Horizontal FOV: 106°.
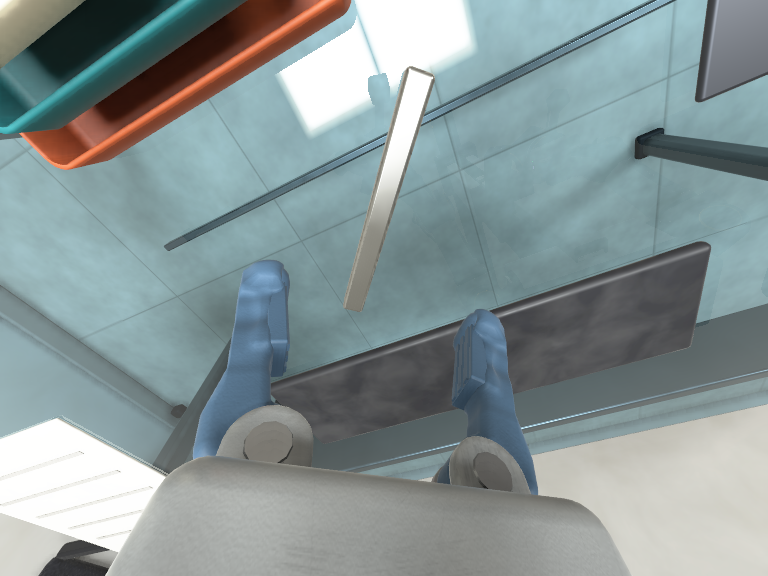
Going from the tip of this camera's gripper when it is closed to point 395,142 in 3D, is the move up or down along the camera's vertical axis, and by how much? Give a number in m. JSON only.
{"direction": "up", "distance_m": 0.100}

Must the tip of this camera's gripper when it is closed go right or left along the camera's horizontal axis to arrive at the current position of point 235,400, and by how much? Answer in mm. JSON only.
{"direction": "left", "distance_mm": 31}

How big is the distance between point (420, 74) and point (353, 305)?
17.0cm

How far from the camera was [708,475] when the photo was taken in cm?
142.6

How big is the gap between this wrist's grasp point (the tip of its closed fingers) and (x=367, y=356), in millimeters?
188

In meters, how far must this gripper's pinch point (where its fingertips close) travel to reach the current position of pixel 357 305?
0.132

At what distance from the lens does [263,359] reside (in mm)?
77

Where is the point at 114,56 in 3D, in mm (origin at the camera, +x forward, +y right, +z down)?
(121, -113, -97)

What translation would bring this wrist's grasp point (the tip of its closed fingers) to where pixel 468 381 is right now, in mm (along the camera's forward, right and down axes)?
(-30, 30, 23)

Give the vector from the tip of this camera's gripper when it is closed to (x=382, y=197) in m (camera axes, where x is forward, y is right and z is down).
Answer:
(0.078, 0.002, -0.071)

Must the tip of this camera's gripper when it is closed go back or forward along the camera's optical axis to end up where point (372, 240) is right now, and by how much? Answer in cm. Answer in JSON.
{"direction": "forward", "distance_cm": 9.6}

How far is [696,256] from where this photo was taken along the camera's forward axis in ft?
0.775

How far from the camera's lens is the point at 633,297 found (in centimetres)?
25.8

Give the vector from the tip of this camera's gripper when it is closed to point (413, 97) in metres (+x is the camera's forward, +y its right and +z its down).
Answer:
(0.047, 0.020, -0.120)

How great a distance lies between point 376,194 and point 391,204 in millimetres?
13

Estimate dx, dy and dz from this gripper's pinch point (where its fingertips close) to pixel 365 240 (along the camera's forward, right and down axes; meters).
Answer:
(0.096, -0.012, -0.044)

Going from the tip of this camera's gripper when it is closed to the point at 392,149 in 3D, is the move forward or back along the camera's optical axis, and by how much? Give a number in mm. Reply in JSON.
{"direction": "forward", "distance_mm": 62}

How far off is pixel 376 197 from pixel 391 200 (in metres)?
0.011

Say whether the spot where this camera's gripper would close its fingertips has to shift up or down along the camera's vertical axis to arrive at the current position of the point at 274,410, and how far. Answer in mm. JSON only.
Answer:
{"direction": "down", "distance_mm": 20}

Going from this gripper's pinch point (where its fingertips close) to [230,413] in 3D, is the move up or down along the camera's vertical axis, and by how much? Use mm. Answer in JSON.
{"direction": "down", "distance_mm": 20}
